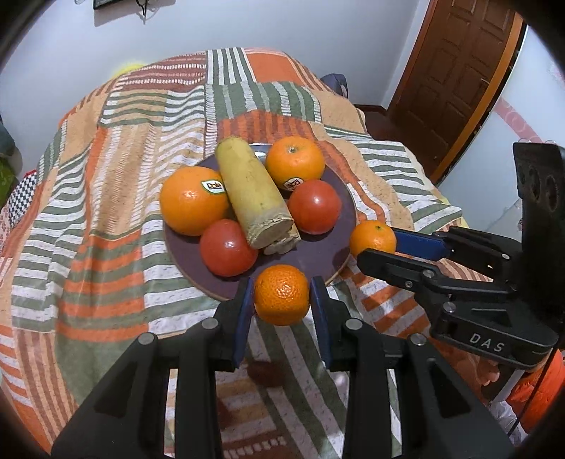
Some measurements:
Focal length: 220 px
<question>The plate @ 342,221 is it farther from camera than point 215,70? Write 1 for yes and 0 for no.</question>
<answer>0</answer>
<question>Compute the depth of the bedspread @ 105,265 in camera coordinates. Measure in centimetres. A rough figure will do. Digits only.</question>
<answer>16</answer>
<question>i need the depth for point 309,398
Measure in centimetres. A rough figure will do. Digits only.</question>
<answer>12</answer>
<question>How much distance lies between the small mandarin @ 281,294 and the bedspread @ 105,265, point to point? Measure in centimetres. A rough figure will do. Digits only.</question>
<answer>19</answer>
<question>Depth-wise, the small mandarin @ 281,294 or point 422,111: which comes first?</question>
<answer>small mandarin @ 281,294</answer>
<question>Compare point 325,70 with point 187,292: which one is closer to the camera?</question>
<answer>point 187,292</answer>
